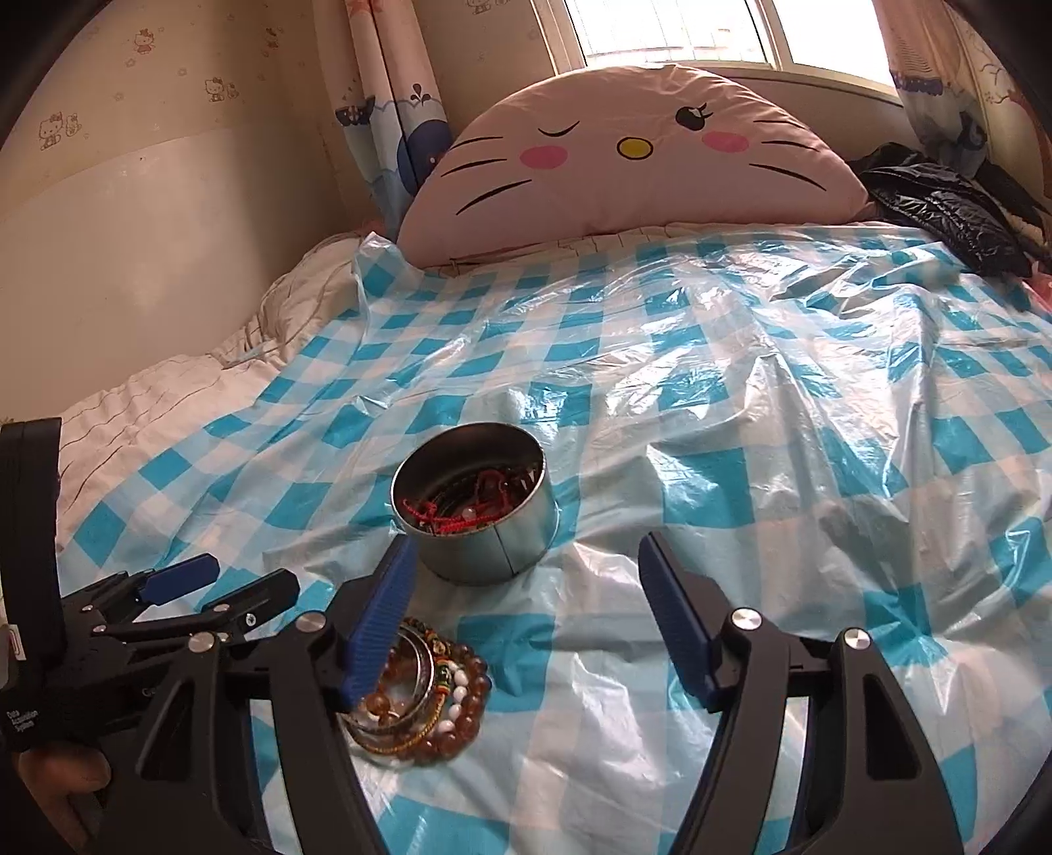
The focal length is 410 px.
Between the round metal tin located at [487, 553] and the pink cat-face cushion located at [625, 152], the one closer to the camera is the round metal tin.
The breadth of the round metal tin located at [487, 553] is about 9.1 cm.
